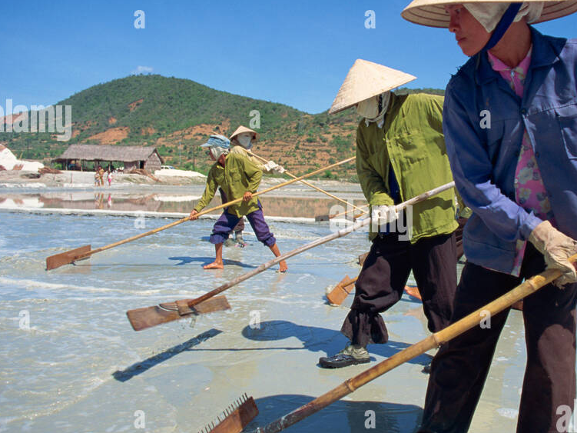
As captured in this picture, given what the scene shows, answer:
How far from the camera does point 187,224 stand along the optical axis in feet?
39.8

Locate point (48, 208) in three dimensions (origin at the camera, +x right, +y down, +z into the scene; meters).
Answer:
(-5.87, -0.17, 15.32)

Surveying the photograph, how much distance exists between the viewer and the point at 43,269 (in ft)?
21.2

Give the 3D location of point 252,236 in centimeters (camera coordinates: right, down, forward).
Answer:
(-65, 38, 1098)

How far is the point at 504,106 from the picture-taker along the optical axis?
1.82 metres

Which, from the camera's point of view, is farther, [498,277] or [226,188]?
[226,188]

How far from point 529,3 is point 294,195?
949 inches

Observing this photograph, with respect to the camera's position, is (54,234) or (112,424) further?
(54,234)

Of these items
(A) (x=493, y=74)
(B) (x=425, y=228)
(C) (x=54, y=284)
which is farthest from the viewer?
(C) (x=54, y=284)

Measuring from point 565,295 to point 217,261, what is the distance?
5.52 meters

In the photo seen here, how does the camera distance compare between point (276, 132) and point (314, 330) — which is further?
point (276, 132)

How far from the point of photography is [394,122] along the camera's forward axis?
3210mm

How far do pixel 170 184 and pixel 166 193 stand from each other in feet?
40.0

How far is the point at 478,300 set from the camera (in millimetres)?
1992

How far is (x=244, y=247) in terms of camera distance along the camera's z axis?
9.27 meters

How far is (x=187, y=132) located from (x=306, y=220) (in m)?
70.1

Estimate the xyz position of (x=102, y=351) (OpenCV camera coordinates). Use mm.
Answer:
(-1114, 822, 3633)

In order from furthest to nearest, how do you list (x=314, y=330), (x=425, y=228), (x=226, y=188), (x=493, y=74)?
(x=226, y=188), (x=314, y=330), (x=425, y=228), (x=493, y=74)

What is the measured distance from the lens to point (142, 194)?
84.7ft

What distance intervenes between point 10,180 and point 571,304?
36629 millimetres

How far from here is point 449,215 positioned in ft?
10.2

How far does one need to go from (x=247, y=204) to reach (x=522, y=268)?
17.2 ft

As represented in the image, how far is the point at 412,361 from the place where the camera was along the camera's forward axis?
3446 mm
